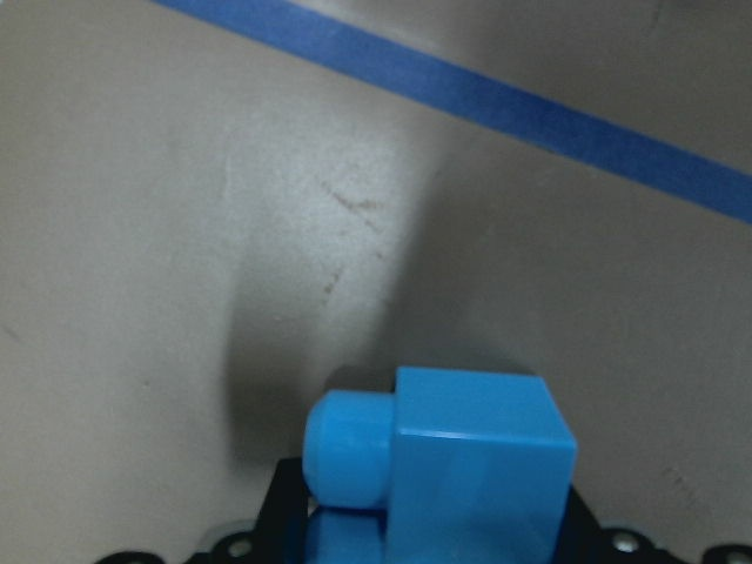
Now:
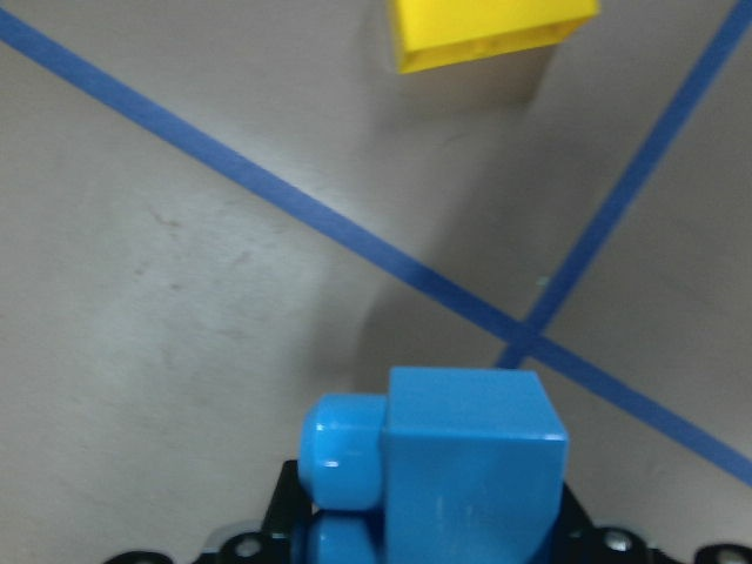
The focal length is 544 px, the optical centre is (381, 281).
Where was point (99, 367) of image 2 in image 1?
hidden
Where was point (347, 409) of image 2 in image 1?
moved
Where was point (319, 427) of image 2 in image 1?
moved
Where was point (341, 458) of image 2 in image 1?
moved
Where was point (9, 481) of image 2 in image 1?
out of view
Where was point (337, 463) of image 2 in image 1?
moved
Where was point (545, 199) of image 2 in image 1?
out of view
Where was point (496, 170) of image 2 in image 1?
out of view
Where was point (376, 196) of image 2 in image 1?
out of view
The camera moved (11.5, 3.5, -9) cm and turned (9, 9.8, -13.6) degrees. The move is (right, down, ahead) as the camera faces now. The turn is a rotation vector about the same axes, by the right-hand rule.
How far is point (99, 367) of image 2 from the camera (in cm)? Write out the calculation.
Same point in image 1: hidden, so can't triangulate
Depth ~ 22.8 cm
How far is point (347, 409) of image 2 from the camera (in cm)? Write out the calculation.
Same point in image 1: it moved, so can't triangulate
Depth ~ 12.1 cm
